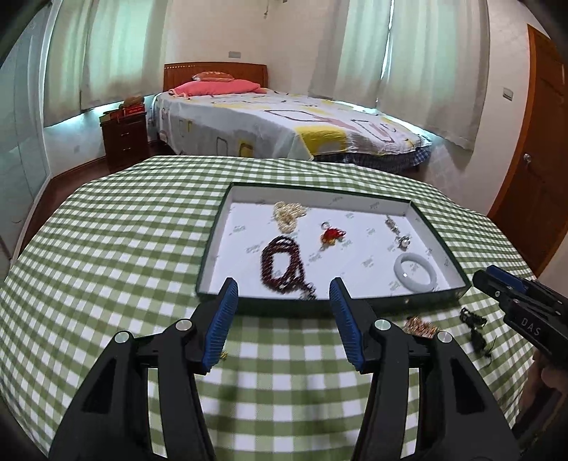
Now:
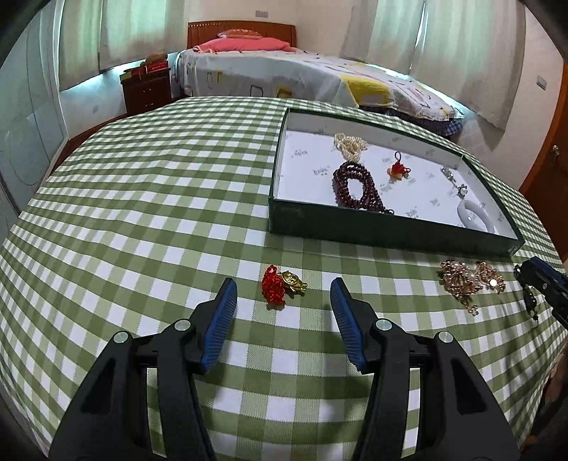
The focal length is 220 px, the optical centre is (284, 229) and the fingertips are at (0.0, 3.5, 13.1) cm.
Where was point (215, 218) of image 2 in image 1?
[164, 297]
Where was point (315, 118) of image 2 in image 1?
[256, 189]
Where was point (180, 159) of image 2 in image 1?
[141, 236]
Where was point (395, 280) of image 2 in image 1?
[306, 347]
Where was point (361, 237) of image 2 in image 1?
[278, 313]
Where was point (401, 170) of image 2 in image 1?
[335, 235]
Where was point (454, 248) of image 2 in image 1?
[381, 308]
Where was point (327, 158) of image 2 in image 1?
[262, 232]
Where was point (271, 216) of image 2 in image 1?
[200, 300]
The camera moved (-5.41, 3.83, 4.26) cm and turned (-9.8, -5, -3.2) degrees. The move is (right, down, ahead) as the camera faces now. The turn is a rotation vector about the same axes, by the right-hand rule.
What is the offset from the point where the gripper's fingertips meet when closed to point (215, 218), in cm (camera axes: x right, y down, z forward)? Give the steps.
Match in image 1: (164, 297)
Lens distortion: too large to triangulate
Depth ≈ 17.3 cm
Right of the camera ≈ -5.6 cm
Down from the camera ≈ -0.8 cm
Offset = (right, down, depth) - fingertips = (-5.6, -0.8, 17.3) - (0.0, 3.5, 13.1) = (-5.6, -4.3, 4.2) cm
Between the fingers? no
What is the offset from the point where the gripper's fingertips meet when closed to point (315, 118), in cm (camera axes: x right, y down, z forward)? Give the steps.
Match in image 1: (256, 189)
Lens distortion: too large to triangulate
Depth ≈ 28.6 cm
Right of the camera ≈ 4.5 cm
Down from the camera ≈ -16.0 cm
Offset = (right, down, depth) - fingertips = (4.5, -16.0, 28.6) - (0.0, 3.5, 13.1) = (4.5, -19.5, 15.5) cm
Between the fingers? no
